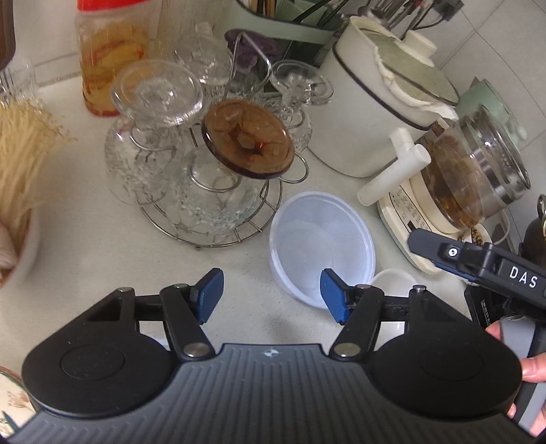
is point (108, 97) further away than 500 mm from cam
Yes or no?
no
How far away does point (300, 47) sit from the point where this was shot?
It's roughly 301 mm from the lens.
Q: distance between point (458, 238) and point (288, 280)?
Estimated: 365 mm.
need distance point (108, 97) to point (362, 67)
Around 298 mm.
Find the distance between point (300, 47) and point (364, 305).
My estimate is 342 mm.
